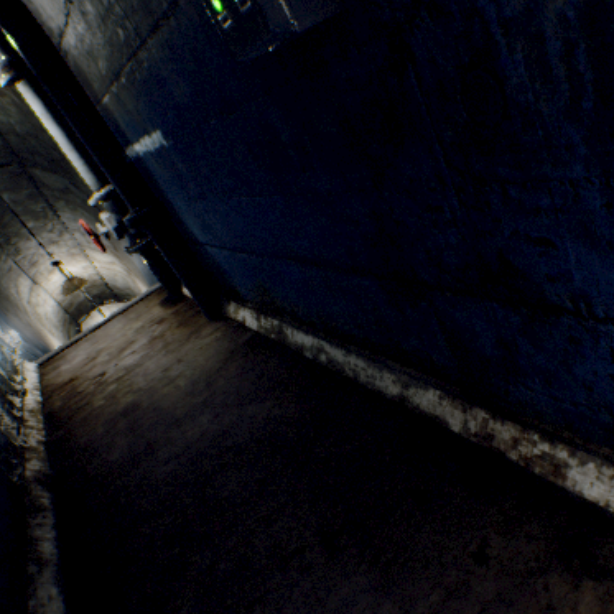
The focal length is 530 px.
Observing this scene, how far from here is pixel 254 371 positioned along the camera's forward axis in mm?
3216

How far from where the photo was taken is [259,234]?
2.67m

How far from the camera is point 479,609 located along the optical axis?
1248 mm

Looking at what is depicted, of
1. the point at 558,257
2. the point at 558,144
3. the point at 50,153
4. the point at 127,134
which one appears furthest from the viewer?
the point at 50,153

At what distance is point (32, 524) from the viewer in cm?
266

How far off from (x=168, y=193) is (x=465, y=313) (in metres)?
2.68

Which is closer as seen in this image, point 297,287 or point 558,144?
point 558,144

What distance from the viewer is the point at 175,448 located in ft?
9.41

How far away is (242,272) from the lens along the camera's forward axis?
134 inches

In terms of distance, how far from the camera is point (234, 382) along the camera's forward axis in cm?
321

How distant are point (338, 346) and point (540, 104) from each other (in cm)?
181

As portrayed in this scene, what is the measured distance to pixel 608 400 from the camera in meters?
1.18

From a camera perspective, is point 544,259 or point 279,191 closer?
point 544,259

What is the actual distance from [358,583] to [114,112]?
3.13 m

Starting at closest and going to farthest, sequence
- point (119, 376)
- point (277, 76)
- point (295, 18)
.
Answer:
point (295, 18) → point (277, 76) → point (119, 376)

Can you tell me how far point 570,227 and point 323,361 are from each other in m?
1.87

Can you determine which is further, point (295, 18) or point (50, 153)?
point (50, 153)

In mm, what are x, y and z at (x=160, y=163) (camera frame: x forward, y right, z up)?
(3411, -827, 804)

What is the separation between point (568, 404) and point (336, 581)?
0.90m

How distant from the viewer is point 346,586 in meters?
1.53

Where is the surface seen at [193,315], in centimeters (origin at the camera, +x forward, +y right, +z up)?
(480, -95, -11)

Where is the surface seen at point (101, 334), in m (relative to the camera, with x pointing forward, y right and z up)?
(5.77, -2.07, -0.35)

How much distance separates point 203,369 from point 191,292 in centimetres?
88
